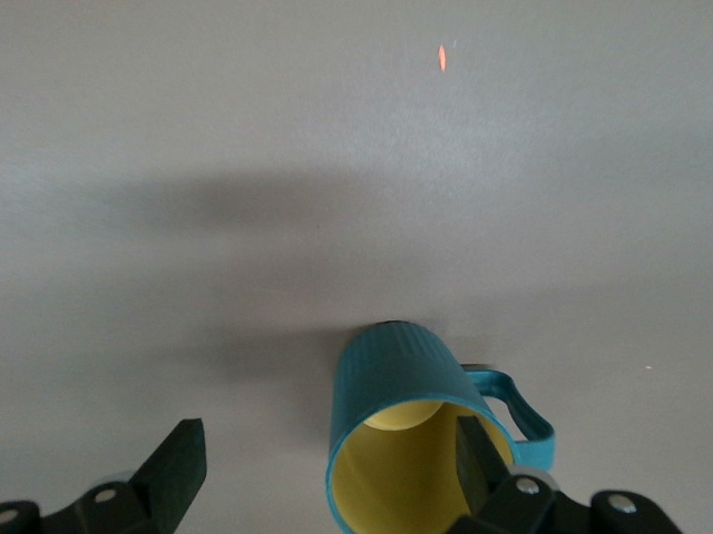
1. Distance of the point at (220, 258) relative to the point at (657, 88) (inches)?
10.3 inches or so.
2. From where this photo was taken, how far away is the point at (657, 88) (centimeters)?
23.3 centimeters.
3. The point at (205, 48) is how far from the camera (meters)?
0.221 meters or so.
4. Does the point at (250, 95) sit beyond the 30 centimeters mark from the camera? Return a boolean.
false
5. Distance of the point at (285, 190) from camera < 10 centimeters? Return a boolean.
false
